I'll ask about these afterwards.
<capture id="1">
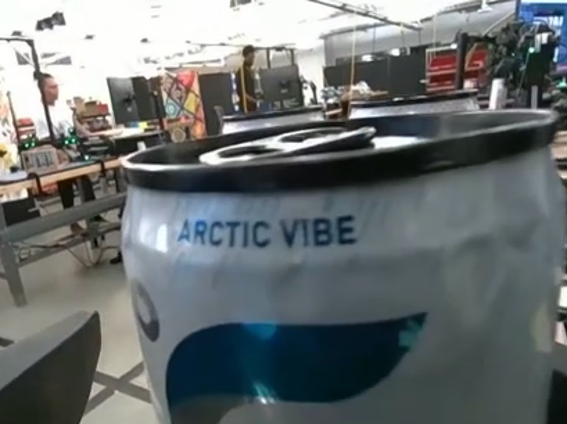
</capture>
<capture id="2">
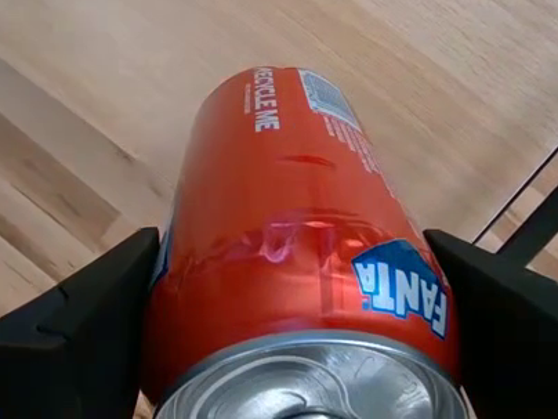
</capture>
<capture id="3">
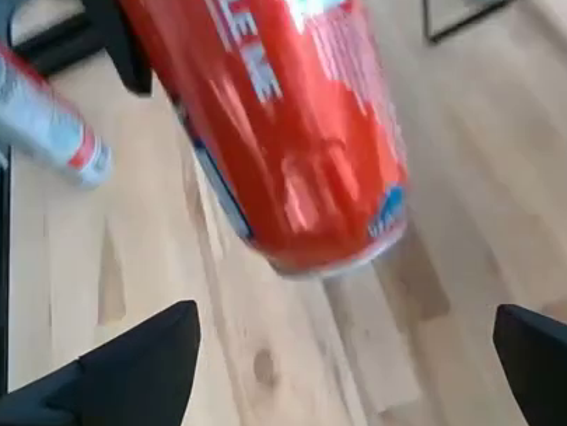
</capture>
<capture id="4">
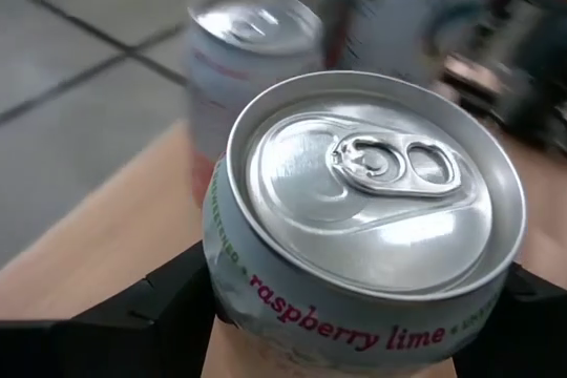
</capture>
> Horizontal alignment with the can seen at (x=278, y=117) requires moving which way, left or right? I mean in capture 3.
Left
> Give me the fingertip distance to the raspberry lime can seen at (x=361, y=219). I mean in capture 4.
44 mm
